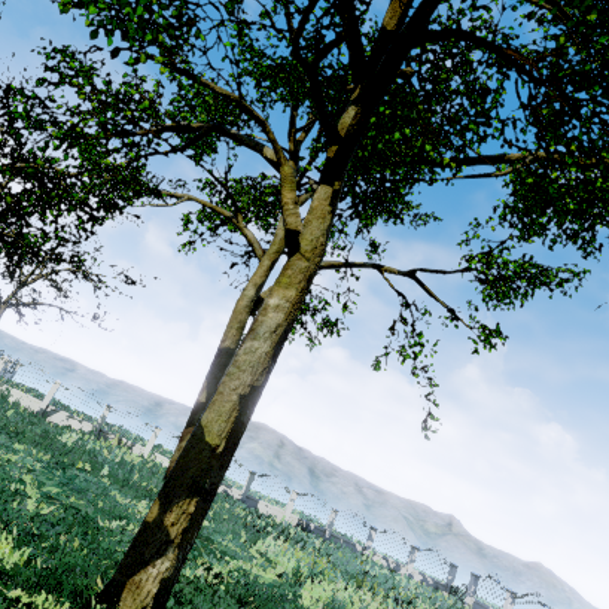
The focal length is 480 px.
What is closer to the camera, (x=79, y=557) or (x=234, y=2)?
(x=79, y=557)

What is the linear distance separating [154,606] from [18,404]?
2452 cm

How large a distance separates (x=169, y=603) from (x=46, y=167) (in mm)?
25972

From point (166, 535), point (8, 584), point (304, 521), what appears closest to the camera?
point (8, 584)

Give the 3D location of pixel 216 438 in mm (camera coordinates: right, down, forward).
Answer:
(-1294, 1942, 7029)

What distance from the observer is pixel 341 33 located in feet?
27.1

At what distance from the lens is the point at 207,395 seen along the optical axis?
21995 mm

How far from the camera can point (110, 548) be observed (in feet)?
27.7

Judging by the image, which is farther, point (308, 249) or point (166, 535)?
point (308, 249)

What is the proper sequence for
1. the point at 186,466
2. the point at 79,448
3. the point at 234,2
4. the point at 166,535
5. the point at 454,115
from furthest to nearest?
the point at 79,448
the point at 454,115
the point at 234,2
the point at 186,466
the point at 166,535

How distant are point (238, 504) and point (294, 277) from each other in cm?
2383

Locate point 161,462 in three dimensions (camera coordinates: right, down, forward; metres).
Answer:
(-8.60, 9.38, 28.81)

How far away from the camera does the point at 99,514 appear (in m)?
10.4

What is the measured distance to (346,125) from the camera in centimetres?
1015

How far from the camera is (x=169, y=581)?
6.32 meters

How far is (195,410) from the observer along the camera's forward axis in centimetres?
2187

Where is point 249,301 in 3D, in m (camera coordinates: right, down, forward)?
(-2.75, -0.20, 23.48)

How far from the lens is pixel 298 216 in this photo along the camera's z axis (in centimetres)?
925

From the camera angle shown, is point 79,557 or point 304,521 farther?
point 304,521

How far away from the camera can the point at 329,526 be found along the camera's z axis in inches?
1221

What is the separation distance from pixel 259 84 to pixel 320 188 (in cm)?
849

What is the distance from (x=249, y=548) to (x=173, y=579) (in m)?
10.3

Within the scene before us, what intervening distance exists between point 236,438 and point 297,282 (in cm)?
281
